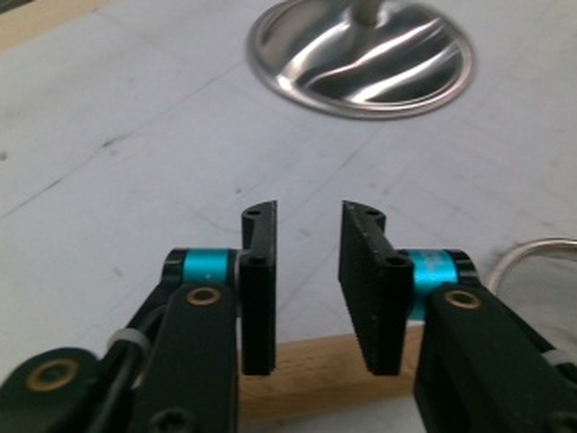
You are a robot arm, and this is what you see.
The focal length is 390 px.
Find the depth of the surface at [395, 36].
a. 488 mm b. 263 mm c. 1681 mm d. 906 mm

b

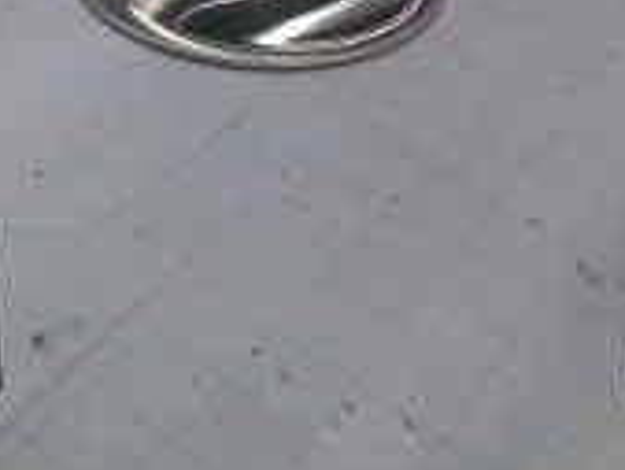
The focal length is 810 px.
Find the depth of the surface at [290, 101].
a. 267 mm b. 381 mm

a

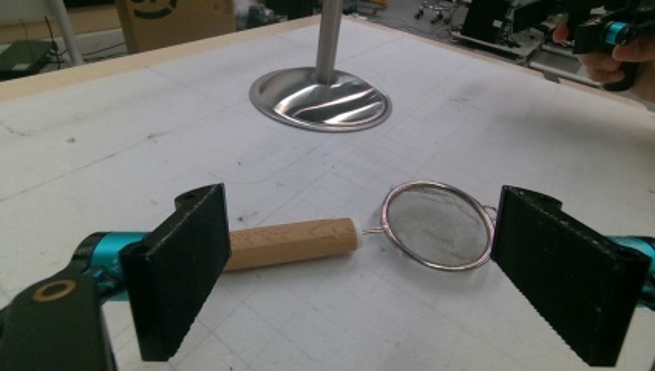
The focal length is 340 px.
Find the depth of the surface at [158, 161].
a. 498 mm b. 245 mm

b

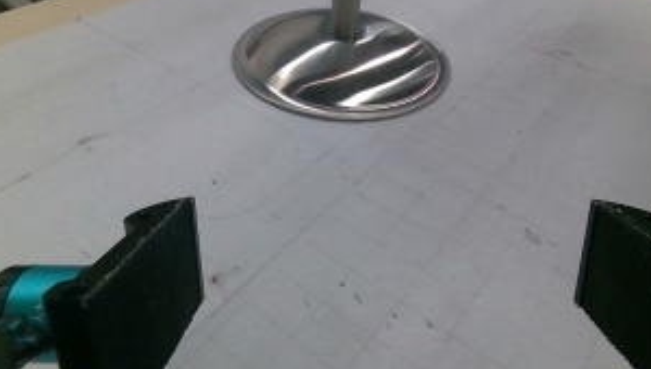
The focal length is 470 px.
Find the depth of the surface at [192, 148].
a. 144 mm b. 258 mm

b

